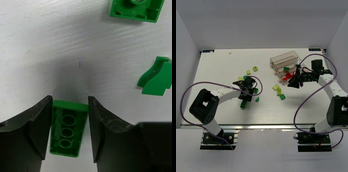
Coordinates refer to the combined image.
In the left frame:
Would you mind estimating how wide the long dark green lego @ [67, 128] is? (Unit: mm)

31 millimetres

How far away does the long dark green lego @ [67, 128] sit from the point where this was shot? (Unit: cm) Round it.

14 centimetres

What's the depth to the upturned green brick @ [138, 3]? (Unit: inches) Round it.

4 inches

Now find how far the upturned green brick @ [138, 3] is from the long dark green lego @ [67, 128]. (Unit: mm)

118 millimetres

